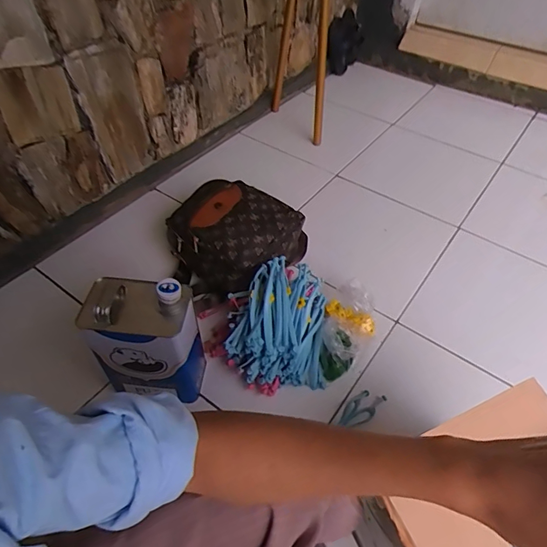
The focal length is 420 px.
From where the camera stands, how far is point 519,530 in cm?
23.2

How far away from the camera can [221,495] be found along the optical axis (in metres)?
0.323

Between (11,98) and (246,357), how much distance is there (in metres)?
0.673

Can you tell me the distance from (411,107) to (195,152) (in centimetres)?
81.8

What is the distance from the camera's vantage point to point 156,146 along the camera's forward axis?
1.136 meters

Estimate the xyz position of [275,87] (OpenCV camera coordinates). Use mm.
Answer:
(6, -635, 1427)

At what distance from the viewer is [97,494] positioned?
25.8 cm

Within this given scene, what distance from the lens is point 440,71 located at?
1623 millimetres

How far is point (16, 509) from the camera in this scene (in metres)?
0.210

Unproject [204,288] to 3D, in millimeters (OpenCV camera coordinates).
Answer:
(-156, 35, 950)

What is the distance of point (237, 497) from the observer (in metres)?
0.321

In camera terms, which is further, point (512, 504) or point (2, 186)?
point (2, 186)

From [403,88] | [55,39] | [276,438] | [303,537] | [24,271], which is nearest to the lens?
[276,438]

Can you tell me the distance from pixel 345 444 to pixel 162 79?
1029 millimetres

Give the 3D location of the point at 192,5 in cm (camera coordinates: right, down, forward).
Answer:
(-19.9, -65.8, 102.9)

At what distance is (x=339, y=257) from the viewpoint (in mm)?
1057

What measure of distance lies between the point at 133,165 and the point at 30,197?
27.8cm

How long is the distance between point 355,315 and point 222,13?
0.870 meters

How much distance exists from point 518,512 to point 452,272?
2.911 feet

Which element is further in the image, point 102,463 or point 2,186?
point 2,186

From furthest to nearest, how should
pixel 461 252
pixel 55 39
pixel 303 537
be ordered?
pixel 461 252 > pixel 55 39 > pixel 303 537

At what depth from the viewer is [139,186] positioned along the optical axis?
3.734 feet

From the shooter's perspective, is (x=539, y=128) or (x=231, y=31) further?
(x=539, y=128)
